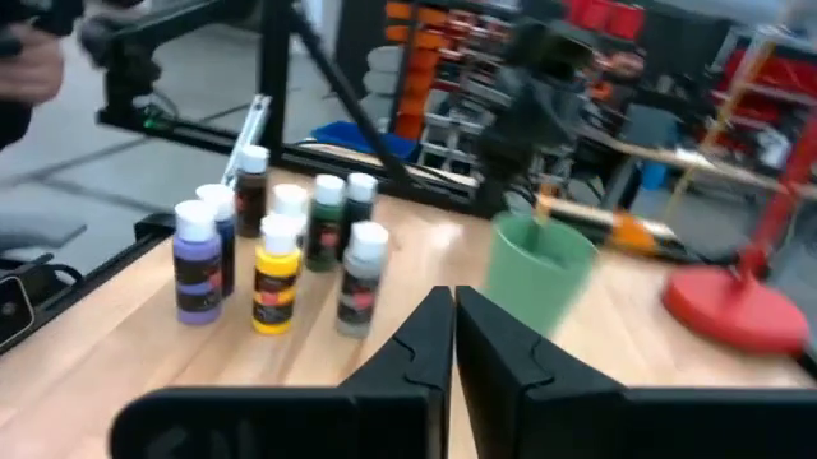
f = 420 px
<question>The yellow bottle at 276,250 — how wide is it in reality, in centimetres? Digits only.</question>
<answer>3.1</answer>
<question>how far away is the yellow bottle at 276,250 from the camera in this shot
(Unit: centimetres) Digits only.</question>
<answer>31.3</answer>
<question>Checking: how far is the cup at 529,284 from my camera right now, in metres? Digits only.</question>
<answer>0.316</answer>
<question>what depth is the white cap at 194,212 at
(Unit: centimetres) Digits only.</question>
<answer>30.1</answer>
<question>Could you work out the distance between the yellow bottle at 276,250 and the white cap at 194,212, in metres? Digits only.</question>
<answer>0.064</answer>
